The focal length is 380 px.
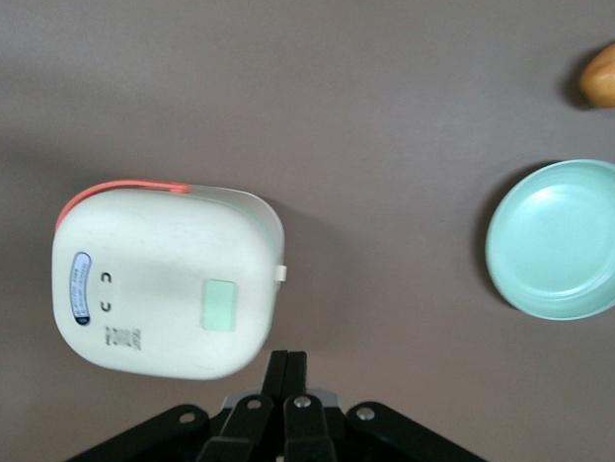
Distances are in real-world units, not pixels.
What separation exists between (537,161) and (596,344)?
26.0 cm

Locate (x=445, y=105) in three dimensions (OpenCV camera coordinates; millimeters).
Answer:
(164, -149, 446)

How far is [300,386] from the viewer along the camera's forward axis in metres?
0.121

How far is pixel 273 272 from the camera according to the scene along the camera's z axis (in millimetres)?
329

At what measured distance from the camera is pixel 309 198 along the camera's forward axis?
47.0 centimetres

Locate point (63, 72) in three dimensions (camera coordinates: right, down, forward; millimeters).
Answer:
(-289, -188, 453)

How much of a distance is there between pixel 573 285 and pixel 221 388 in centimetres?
47.9

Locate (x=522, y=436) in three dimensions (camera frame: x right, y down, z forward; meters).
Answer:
(0.300, 0.287, 0.518)

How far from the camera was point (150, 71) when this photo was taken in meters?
0.450

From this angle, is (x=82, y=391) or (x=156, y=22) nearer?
(x=156, y=22)

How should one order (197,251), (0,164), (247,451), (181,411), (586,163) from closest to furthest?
(247,451)
(181,411)
(197,251)
(586,163)
(0,164)

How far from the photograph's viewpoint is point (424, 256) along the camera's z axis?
0.478 metres

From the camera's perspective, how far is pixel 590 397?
0.505 m

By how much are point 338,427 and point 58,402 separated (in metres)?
0.583

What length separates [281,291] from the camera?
49.2 centimetres

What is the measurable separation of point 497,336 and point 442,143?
0.861ft

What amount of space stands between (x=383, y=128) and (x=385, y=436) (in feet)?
1.335

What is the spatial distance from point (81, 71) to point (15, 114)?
98 mm

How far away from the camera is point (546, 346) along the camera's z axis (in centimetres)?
49.4

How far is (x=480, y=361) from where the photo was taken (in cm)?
50.1

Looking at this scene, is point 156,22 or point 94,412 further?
point 94,412

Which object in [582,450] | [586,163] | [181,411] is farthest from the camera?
[582,450]

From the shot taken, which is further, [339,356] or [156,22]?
[339,356]
